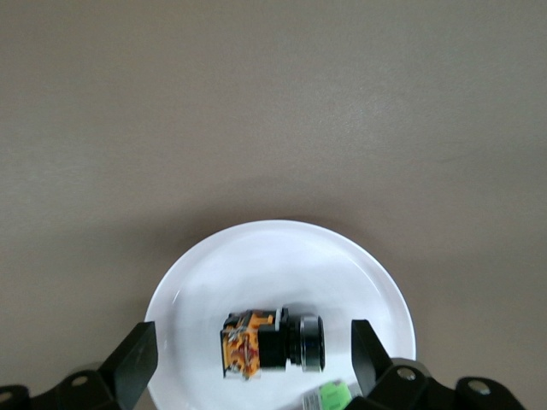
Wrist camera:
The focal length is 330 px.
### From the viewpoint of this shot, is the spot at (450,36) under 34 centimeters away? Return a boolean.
True

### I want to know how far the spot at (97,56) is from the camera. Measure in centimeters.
22.4

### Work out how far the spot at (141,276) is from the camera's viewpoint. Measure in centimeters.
23.9

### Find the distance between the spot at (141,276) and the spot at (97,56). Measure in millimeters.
156

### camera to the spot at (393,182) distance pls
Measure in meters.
0.227

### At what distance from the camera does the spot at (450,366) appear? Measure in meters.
0.239

